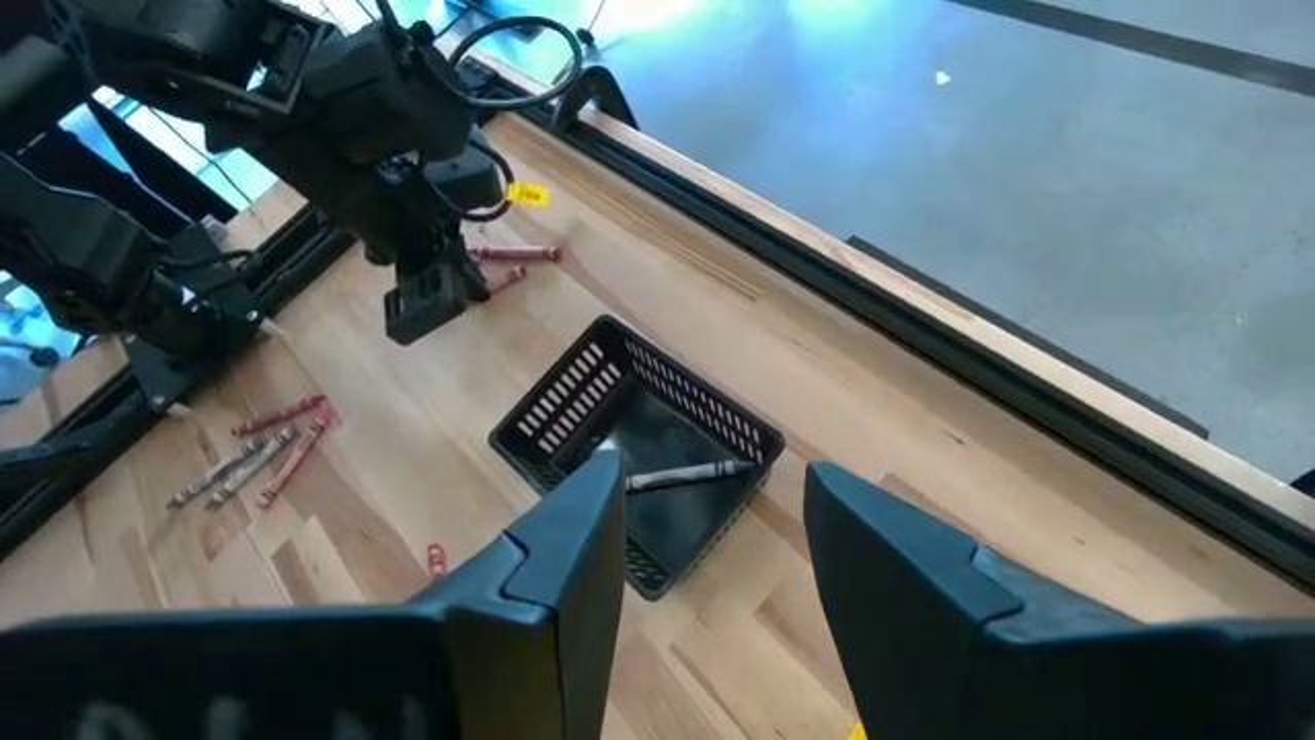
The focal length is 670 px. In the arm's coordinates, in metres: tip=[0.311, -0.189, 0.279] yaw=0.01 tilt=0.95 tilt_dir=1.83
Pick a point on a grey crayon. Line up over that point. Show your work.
Grey crayon: pixel (689, 477)
Spot straight below the gripper: (870, 686)
Error right in the image ≈ -0.092 m
Error up in the image ≈ 0.121 m
Image right, in the arm's axes = (cos(yaw), sin(yaw)) = (cos(0.01), sin(0.01)) = (1.000, 0.010)
Image up, in the arm's axes = (-sin(yaw), cos(yaw)) = (-0.010, 1.000)
Move = error right * image right + error up * image up = -0.092 * (1.000, 0.010) + 0.121 * (-0.010, 1.000) = (-0.093, 0.120) m
New position = tip + move = (0.311, -0.189) + (-0.093, 0.120) = (0.218, -0.069) m
Distance to move = sqrt((-0.093)^2 + 0.120^2) = 0.152 m
Lined up before moving (within 0.02 m)? 0.152 >= 0.02, so no
